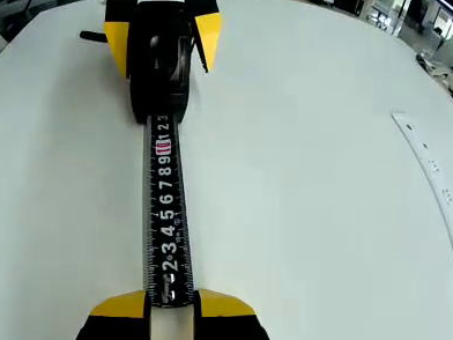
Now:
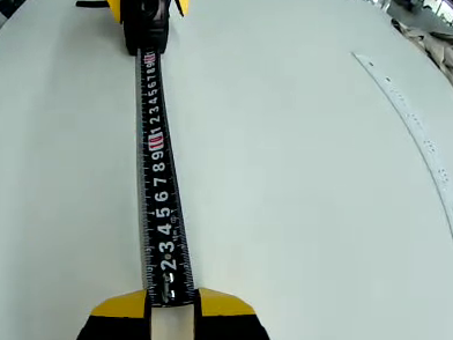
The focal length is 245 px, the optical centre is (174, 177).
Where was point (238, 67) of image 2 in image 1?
[272, 147]
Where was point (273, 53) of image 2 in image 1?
[311, 122]
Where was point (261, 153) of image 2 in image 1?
[292, 280]
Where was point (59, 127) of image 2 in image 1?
[48, 225]
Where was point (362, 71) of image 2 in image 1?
[400, 136]
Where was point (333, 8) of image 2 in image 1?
[364, 48]
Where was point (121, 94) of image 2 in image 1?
[125, 185]
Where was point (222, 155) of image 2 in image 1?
[247, 286]
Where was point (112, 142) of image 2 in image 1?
[113, 260]
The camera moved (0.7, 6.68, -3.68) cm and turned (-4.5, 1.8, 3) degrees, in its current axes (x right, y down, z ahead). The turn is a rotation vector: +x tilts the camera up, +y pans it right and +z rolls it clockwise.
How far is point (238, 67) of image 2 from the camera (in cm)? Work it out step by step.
Same point in image 1: (272, 147)
Lens distortion: too large to triangulate
Depth ~ 22.0 cm
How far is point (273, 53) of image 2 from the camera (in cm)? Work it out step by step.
Same point in image 1: (311, 122)
Lens distortion: too large to triangulate
Depth ~ 23.6 cm
